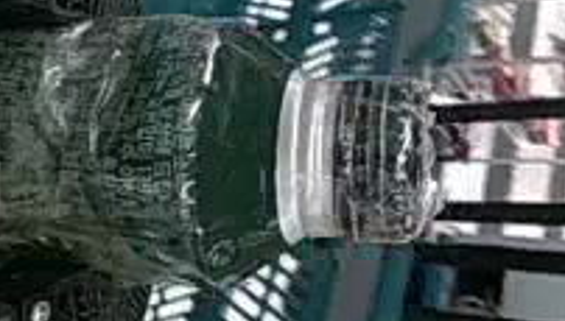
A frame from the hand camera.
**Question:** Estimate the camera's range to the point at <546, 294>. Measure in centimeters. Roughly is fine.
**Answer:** That's 196 cm.

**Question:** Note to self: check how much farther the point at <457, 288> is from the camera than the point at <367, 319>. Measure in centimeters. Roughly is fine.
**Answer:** About 184 cm.

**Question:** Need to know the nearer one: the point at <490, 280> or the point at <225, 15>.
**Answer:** The point at <225, 15>, I think.

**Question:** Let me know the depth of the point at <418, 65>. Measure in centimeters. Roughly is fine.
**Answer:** 39 cm.

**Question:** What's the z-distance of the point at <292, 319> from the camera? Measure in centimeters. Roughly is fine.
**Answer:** I'd say 38 cm.

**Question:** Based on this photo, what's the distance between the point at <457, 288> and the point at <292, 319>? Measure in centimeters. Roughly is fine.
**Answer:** It comes to 195 cm.

